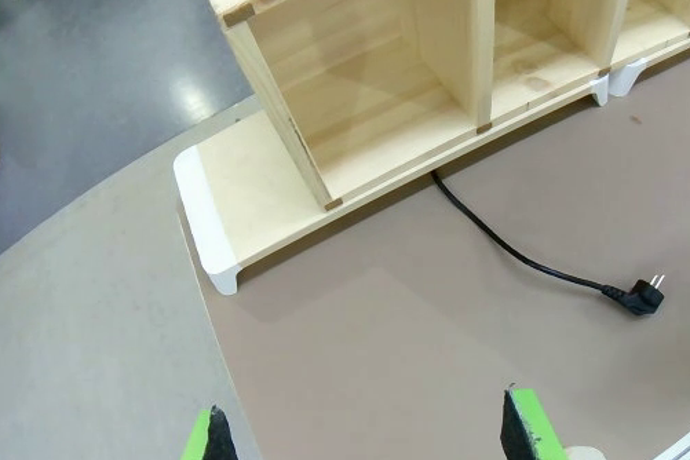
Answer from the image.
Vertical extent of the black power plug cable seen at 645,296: 3.6 cm
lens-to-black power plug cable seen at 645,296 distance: 48.2 cm
